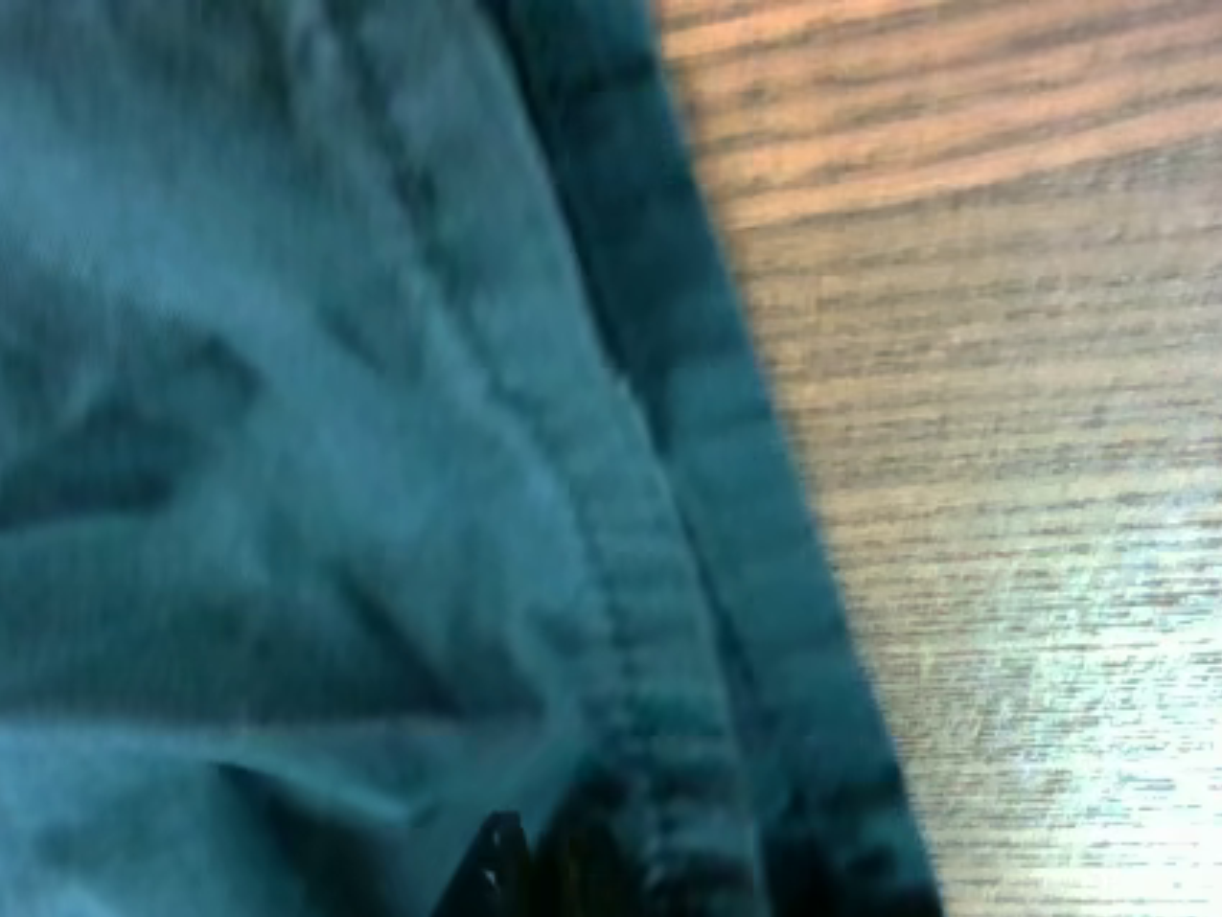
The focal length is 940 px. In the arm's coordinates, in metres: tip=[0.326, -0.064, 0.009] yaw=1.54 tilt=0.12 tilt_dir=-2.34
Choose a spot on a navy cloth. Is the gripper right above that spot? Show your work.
Navy cloth: at (234, 544)
Spot straight below the gripper: (573, 756)
Gap right in the image ≈ -0.041 m
Gap up in the image ≈ 0.024 m
Image right, in the arm's axes = (cos(yaw), sin(yaw)) = (cos(1.54), sin(1.54)) = (0.031, 1.000)
Image up, in the arm's axes = (-sin(yaw), cos(yaw)) = (-1.000, 0.031)
Move = gap right * image right + gap up * image up = -0.041 * (0.031, 1.000) + 0.024 * (-1.000, 0.031) = (-0.025, -0.040) m
Goal = tip + move = (0.326, -0.064) + (-0.025, -0.040) = (0.301, -0.104) m
Length of the move = sqrt((-0.025)^2 + (-0.040)^2) = 0.047 m
Lined up (within 0.02 m)? 0.047 >= 0.02, so no
